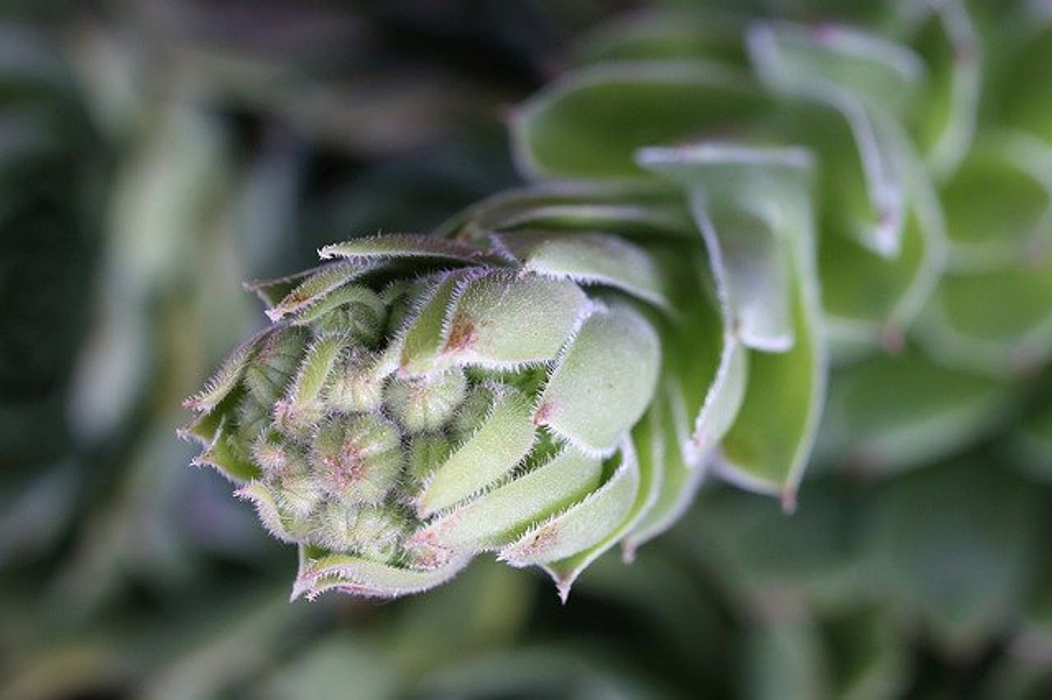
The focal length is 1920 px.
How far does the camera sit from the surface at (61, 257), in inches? I'd estimate 10.3 in.
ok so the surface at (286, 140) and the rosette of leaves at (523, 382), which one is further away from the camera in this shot My answer is the surface at (286, 140).
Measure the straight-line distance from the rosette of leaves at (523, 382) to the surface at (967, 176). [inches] Straight line: 3.1 in.
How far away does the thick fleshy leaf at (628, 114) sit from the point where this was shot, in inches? The camera is 8.2 in from the thick fleshy leaf at (628, 114).
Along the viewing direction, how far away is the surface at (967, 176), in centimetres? Looks like 21.1 cm.
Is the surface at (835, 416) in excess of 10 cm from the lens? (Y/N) Y
